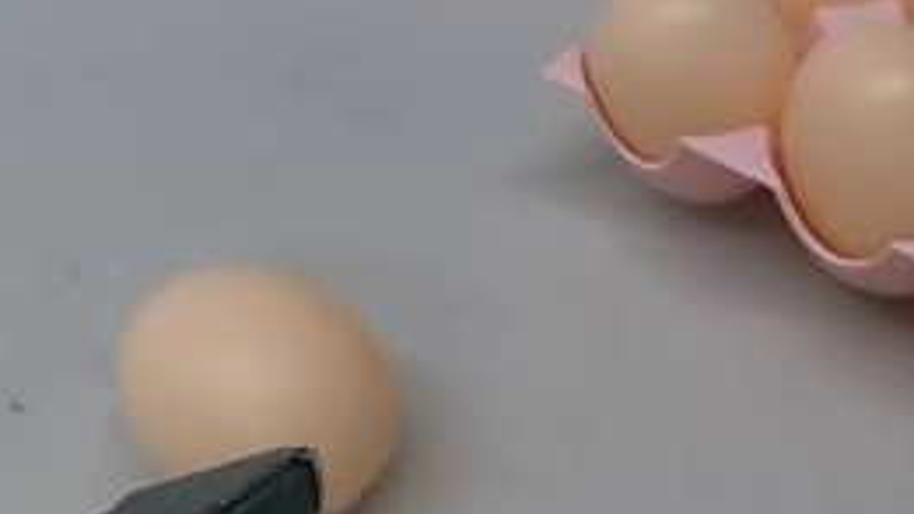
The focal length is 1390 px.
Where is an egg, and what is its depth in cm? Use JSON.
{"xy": [246, 361], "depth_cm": 20.3}
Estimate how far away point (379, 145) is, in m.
0.278
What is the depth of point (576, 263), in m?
0.256
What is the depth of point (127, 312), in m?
0.244
